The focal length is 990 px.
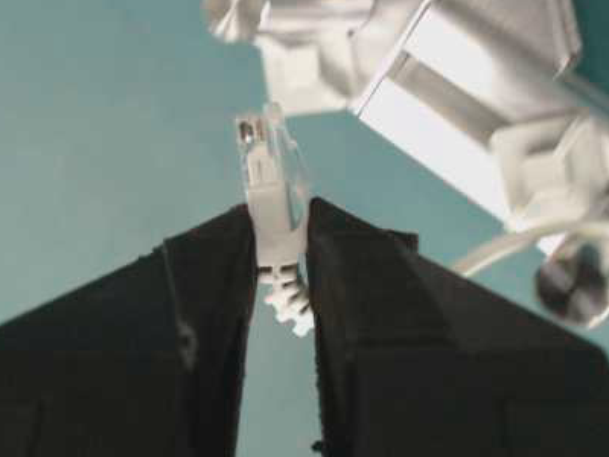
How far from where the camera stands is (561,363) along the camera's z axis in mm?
86

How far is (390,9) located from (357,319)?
0.12m

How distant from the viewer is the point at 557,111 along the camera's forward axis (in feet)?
0.63

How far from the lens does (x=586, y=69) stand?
0.718 ft

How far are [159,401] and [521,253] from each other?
169 mm

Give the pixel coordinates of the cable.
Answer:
(574,229)

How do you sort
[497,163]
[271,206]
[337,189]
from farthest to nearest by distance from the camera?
[337,189]
[497,163]
[271,206]

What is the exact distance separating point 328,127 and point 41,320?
0.537 ft

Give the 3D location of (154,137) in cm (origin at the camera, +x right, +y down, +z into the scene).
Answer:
(-4.2, -2.5, 27.3)

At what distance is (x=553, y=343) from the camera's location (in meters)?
0.09

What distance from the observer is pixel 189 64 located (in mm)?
264

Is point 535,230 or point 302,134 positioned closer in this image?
point 535,230

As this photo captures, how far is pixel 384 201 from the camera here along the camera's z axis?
247 millimetres

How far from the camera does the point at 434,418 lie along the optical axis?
7.8 centimetres

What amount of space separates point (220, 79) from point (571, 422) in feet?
0.64

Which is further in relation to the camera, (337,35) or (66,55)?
(66,55)

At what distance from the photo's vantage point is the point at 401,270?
0.365 ft

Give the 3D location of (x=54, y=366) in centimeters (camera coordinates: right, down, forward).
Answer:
(-2.1, 1.1, 8.3)
